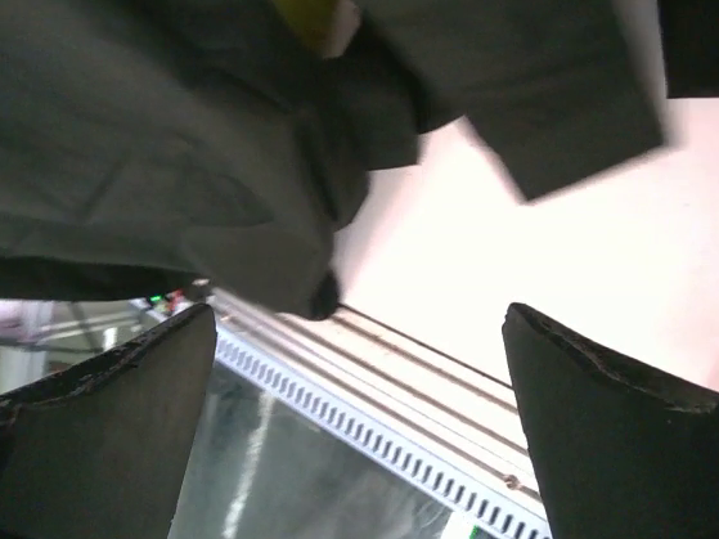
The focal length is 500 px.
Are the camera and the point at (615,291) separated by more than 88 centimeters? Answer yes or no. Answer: No
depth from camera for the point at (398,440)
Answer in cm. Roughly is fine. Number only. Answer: 49
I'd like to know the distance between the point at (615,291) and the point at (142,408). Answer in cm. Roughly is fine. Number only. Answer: 37
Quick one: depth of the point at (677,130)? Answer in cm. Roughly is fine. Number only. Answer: 35
